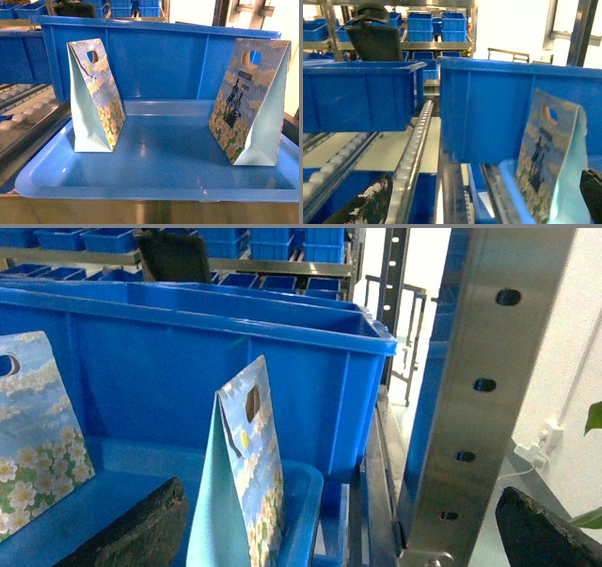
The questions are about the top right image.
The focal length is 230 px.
What's the forward offset of the conveyor rollers located at column 412, row 158 from the fingertips along the tool axis?
[A] 189 mm
[B] 318 mm
[B] 318 mm
Side offset from my fingertips to the conveyor rollers located at column 412, row 158?
[A] right: 128 mm
[B] left: 128 mm
[B] left: 128 mm
